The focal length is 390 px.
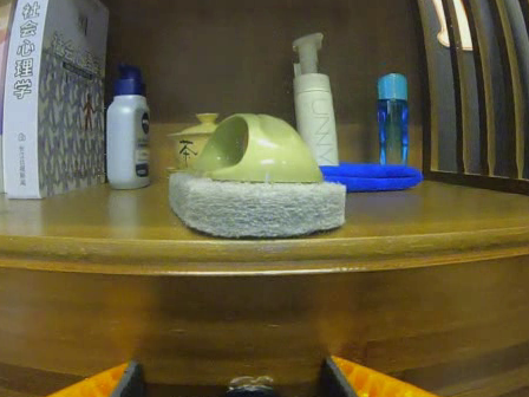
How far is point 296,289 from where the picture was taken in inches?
5.57

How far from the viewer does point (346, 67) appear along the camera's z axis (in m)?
0.48

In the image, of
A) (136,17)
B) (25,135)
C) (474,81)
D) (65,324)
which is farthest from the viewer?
(136,17)

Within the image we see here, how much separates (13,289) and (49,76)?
229mm

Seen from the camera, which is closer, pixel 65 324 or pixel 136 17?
pixel 65 324

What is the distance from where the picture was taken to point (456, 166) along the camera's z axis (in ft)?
1.44

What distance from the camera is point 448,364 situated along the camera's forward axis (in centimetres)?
15.2

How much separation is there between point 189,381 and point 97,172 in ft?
1.04

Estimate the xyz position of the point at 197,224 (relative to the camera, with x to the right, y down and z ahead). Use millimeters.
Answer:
(-29, 13, 164)

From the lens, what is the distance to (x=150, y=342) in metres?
0.14

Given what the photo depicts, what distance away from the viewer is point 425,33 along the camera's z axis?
0.46 metres

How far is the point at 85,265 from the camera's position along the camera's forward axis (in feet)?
0.45

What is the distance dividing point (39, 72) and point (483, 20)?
438 mm

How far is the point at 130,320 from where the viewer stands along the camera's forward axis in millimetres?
136

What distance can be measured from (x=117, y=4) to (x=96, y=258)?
47.4 centimetres

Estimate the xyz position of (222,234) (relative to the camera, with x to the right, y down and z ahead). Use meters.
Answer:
(-0.017, 0.017, 0.158)

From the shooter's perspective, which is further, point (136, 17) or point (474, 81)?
point (136, 17)
